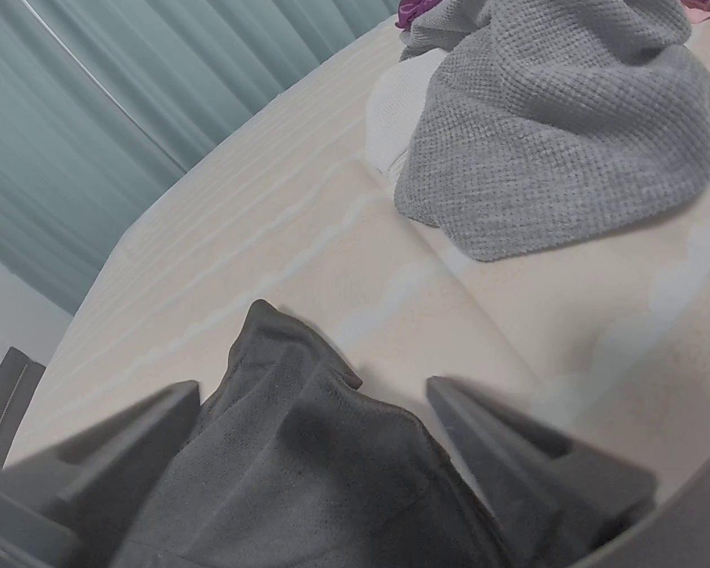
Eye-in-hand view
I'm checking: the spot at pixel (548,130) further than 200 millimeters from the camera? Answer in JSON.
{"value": false}
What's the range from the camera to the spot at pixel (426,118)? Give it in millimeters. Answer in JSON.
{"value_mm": 141}
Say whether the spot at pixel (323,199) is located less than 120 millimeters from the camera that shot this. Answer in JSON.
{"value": false}
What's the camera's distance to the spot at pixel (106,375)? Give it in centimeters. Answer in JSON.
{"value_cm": 26.5}
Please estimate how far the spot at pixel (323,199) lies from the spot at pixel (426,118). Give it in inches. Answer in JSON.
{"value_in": 4.5}
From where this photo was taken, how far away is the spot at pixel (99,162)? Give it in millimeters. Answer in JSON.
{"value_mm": 1002}
